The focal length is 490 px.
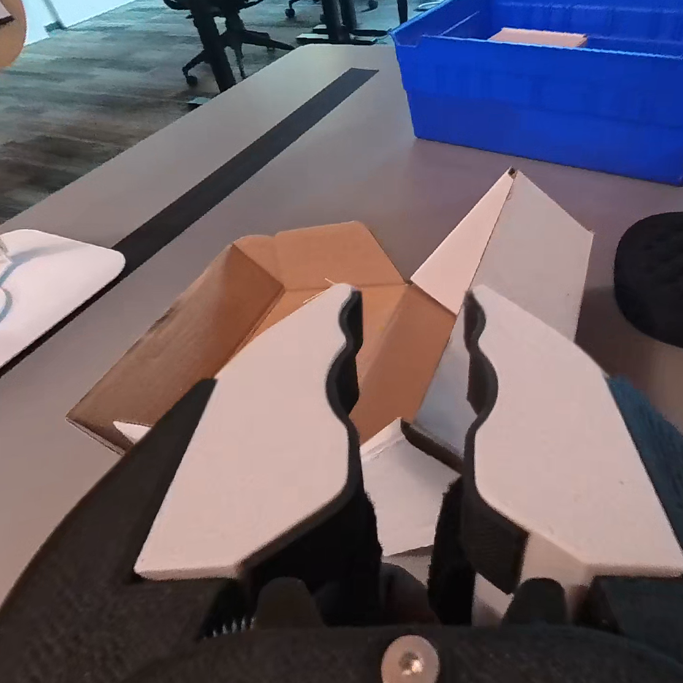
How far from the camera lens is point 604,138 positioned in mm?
379

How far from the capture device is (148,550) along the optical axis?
70 mm

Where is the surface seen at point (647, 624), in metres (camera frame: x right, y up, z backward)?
(0.035, -0.032, -0.053)

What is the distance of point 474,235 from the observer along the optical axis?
257 mm

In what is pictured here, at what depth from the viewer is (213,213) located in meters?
0.477

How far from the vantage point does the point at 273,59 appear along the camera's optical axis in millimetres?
3102

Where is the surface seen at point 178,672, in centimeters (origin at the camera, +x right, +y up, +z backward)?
(-1.5, -3.3, -5.3)

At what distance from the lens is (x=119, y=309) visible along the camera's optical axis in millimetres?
400

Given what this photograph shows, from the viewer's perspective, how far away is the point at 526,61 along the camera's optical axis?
1.225 ft

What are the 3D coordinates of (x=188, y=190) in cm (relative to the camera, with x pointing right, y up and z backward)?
(-14.6, 15.3, -51.8)

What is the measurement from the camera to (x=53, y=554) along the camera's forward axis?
0.071 metres

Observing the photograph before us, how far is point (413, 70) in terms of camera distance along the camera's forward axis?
450 mm
